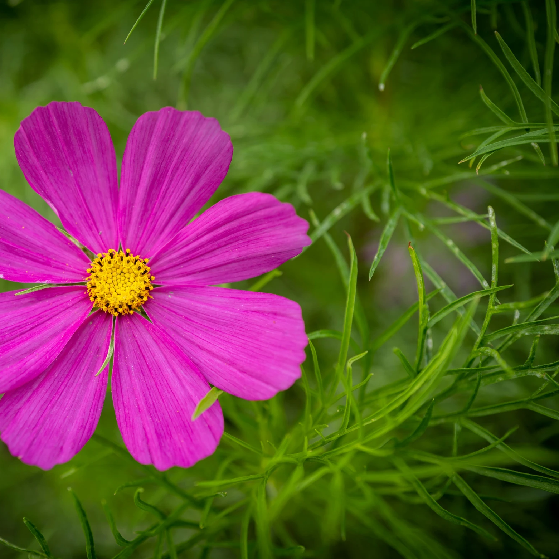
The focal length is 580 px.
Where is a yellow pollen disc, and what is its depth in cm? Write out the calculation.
Position in the image: (119, 282)
Edges: (90, 275), (151, 289)
Span in pixels = √((151 − 90)² + (289 − 275)²) = 63 px
True span ≈ 1.2 cm
Distance from the camera = focal length × true span / span in pixels = 580 × 1.2 / 63 = 11.0 cm
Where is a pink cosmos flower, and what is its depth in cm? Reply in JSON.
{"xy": [115, 287], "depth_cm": 11.2}
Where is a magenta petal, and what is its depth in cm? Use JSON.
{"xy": [3, 336], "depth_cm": 10.8}
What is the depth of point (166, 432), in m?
0.101
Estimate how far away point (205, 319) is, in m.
0.111
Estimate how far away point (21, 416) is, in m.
0.103
